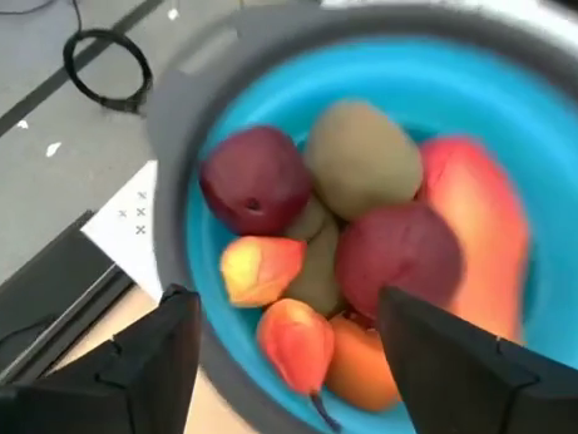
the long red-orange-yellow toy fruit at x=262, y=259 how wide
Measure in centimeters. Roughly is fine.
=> Close to 3 cm.
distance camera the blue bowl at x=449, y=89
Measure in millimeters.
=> Somewhere near 200 mm.
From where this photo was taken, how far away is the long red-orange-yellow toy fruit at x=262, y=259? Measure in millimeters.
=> The long red-orange-yellow toy fruit at x=262, y=259 sits about 156 mm away.
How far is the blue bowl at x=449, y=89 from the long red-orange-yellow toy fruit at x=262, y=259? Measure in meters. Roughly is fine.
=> roughly 0.13 m
